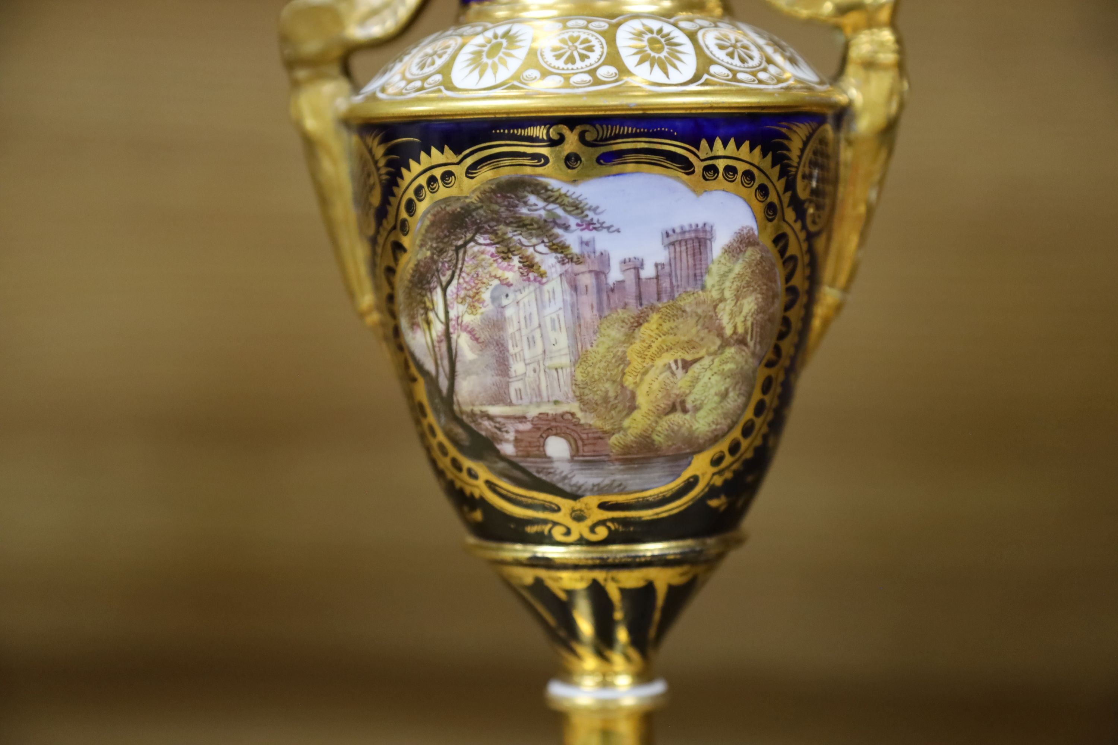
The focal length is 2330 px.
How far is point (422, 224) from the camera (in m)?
0.490
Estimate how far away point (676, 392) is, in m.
0.486
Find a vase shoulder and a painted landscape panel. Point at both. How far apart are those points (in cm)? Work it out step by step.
Vase shoulder: at (594, 68), depth ~ 47.7 cm
Painted landscape panel: at (588, 327), depth ~ 48.0 cm
Gap in the image plane ~ 5.3 cm
Depth gap = 48.0 - 47.7 = 0.3 cm
Distance = sqrt(gap in the image plane**2 + depth gap**2) = sqrt(5.3**2 + 0.3**2) = 5.3 cm
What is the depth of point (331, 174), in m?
0.515
